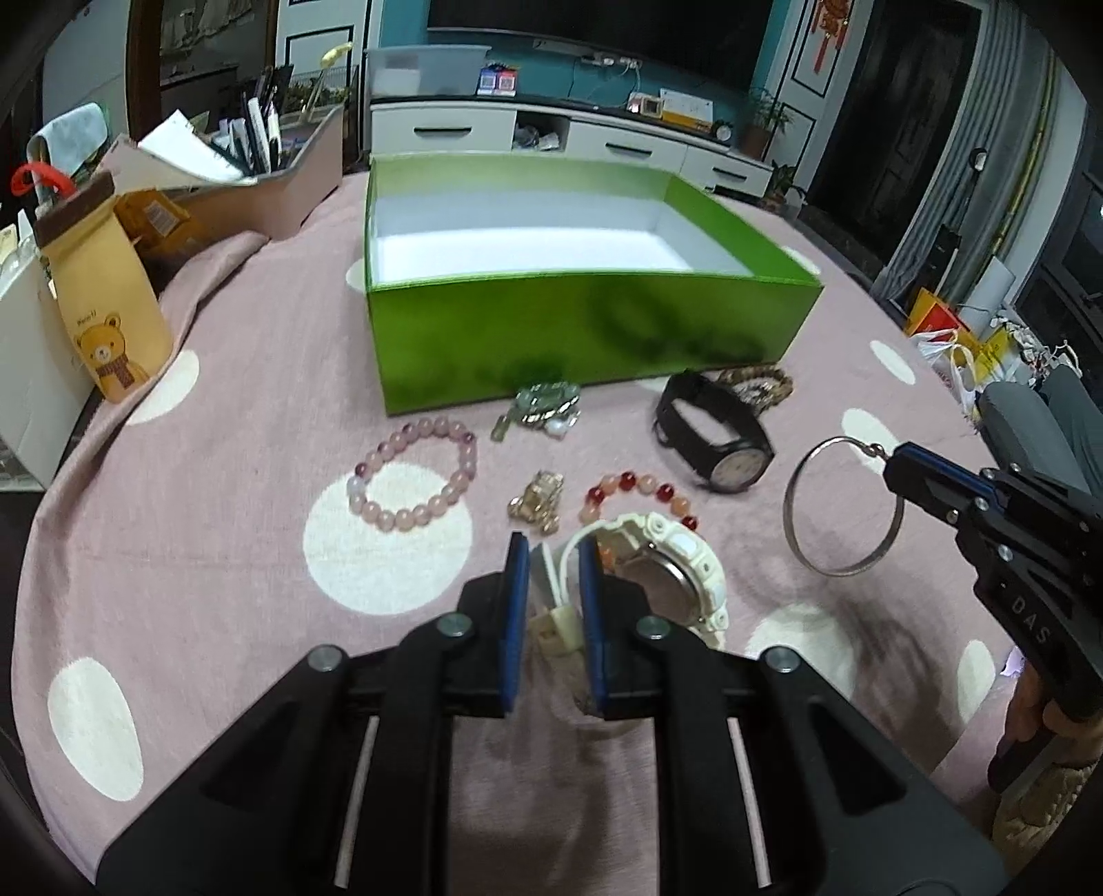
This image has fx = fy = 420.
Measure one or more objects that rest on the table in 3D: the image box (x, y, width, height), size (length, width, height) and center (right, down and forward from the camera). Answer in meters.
- black wristwatch: [654, 371, 120, 122]; [0.069, 0.059, 0.032]; [0.083, -0.012, 0.208] m

